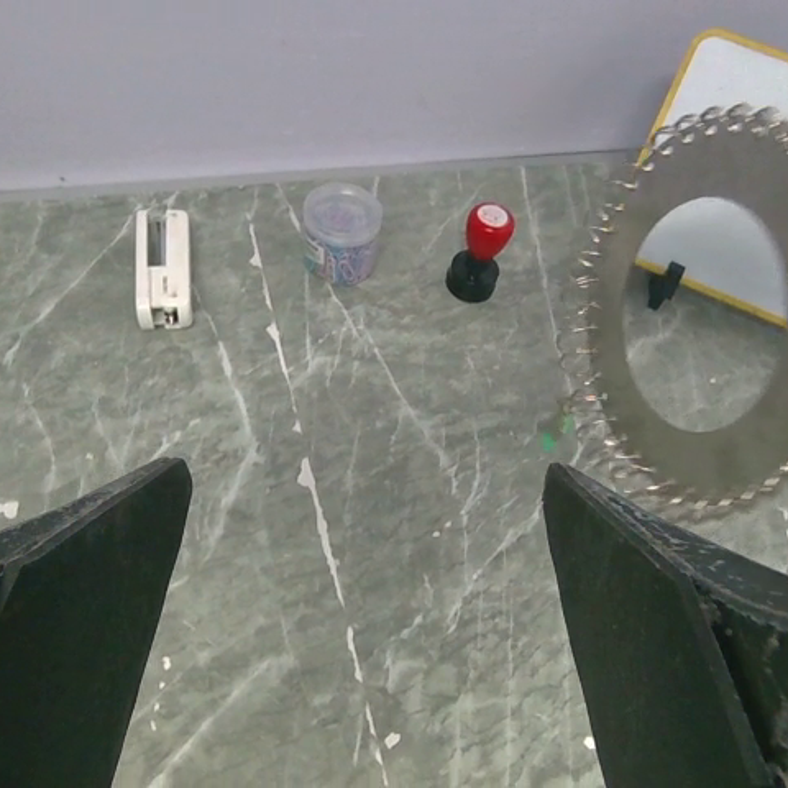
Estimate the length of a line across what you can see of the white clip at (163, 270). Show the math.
Real size ≈ 3.6 cm
Edges: (137, 270), (189, 270)
Size in the image = 189 - 137 = 52 px
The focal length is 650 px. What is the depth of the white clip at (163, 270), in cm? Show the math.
Distance from the camera = focal length · real size / size in the image = 650 · 3.6 / 52 = 45.0 cm
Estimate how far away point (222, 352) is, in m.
0.463
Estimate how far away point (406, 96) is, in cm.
57.3
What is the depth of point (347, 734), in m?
0.342
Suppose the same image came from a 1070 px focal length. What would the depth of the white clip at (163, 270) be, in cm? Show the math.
Distance from the camera = focal length · real size / size in the image = 1070 · 3.6 / 52 = 74.1 cm
